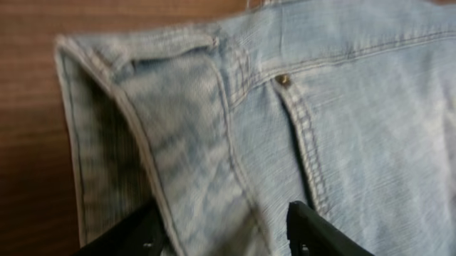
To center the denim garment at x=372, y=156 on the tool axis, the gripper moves 0.11 metres right and 0.03 metres down.
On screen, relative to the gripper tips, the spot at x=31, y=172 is higher.
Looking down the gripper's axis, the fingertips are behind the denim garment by 0.08 metres.
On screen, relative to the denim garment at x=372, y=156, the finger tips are lower.
